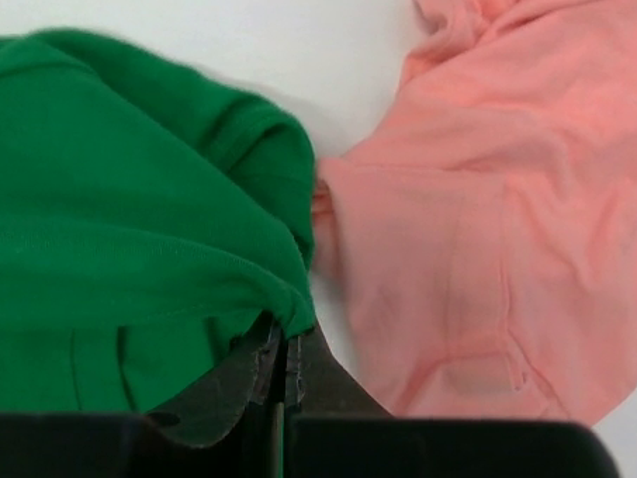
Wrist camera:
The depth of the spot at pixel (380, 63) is 10.8 inches.
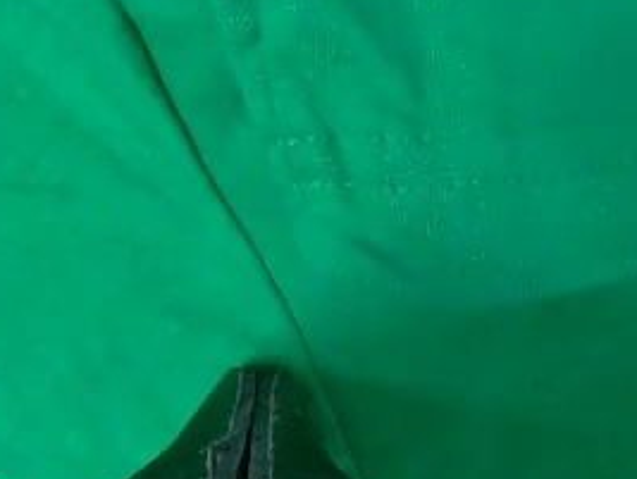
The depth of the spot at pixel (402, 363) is 5.9 inches.
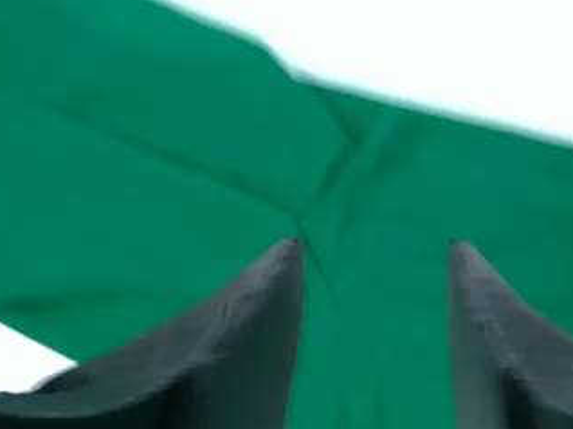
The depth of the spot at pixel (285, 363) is 5.2 inches.
